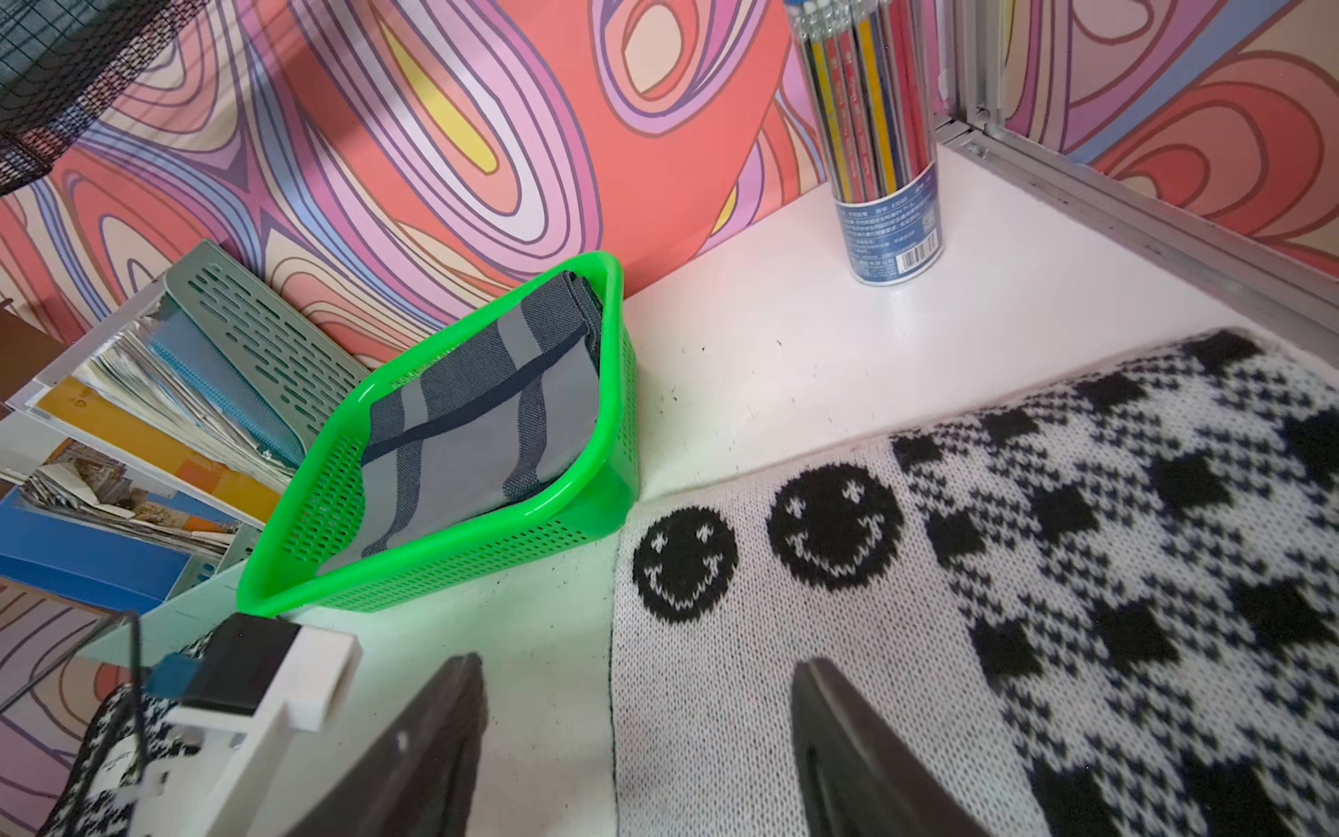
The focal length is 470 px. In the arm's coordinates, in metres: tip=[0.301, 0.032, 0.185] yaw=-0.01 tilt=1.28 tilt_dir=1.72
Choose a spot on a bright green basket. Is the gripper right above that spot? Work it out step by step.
Bright green basket: at (434, 552)
Going straight down, the gripper lands at: (810, 794)
Offset right in the picture ≈ -0.195 m
Offset up in the picture ≈ 0.118 m
Picture right, in the arm's axes = (cos(yaw), sin(yaw)) = (cos(-0.01), sin(-0.01)) = (1.000, -0.010)
Picture up, in the arm's axes = (-sin(yaw), cos(yaw)) = (0.010, 1.000)
Move = offset right * picture right + offset up * picture up = -0.195 * (1.000, -0.010) + 0.118 * (0.010, 1.000) = (-0.194, 0.120) m
New position = tip + move = (0.301, 0.032) + (-0.194, 0.120) = (0.107, 0.152) m
Length of the move = sqrt((-0.194)^2 + 0.120^2) = 0.228 m
Lined up (within 0.02 m)? 0.228 >= 0.02, so no
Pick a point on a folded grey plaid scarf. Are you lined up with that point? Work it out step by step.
Folded grey plaid scarf: at (471, 434)
Going straight down, the gripper lands at: (810, 794)
Offset right in the picture ≈ -0.253 m
Offset up in the picture ≈ 0.265 m
Picture right, in the arm's axes = (cos(yaw), sin(yaw)) = (cos(-0.01), sin(-0.01)) = (1.000, -0.010)
Picture up, in the arm's axes = (-sin(yaw), cos(yaw)) = (0.010, 1.000)
Move = offset right * picture right + offset up * picture up = -0.253 * (1.000, -0.010) + 0.265 * (0.010, 1.000) = (-0.250, 0.268) m
New position = tip + move = (0.301, 0.032) + (-0.250, 0.268) = (0.051, 0.300) m
Length of the move = sqrt((-0.250)^2 + 0.268^2) = 0.367 m
Lined up (within 0.02 m)? 0.367 >= 0.02, so no
